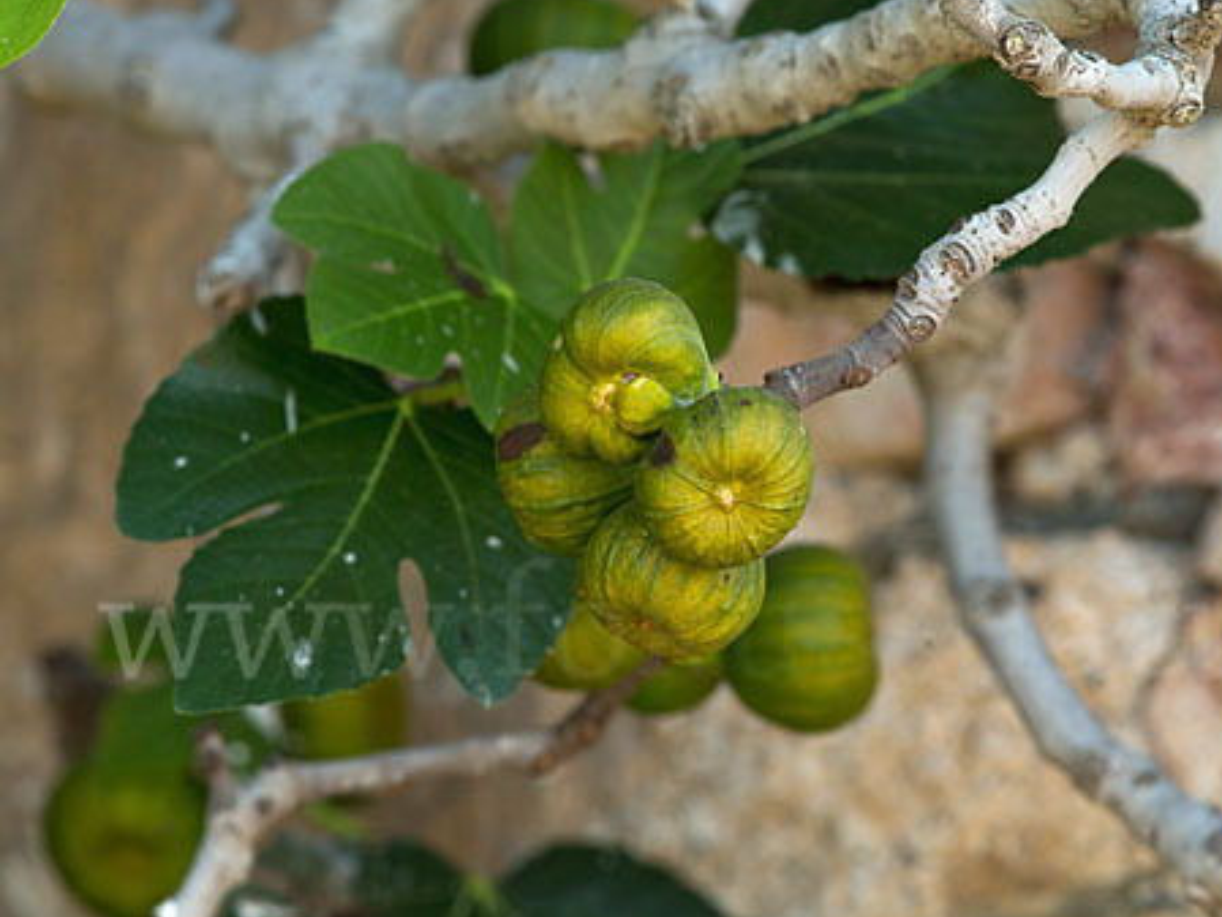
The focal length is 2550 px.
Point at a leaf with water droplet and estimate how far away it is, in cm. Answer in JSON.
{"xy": [325, 523], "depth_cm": 63.2}
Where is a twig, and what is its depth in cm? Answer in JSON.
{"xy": [964, 262], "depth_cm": 50.9}
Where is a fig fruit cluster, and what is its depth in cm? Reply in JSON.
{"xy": [651, 474], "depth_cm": 50.2}
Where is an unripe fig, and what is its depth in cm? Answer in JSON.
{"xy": [665, 591], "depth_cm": 51.0}
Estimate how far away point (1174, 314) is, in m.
0.83
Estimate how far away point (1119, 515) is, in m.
0.83
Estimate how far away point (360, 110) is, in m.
0.77
